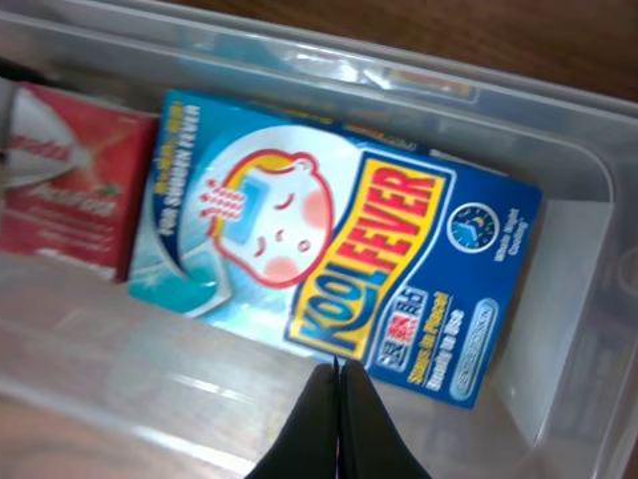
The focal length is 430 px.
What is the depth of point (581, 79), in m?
0.20
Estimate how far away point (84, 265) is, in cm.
20.2
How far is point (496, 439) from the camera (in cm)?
21.3
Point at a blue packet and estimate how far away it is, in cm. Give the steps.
Pixel: (334, 244)
Edges: (148, 183), (508, 299)
Apparent size = sqrt((508 - 148)**2 + (299 - 183)**2) = 378 px
True size ~ 16.9 cm
Depth = focal length * true size / apparent size = 430 * 16.9 / 378 = 19.2 cm
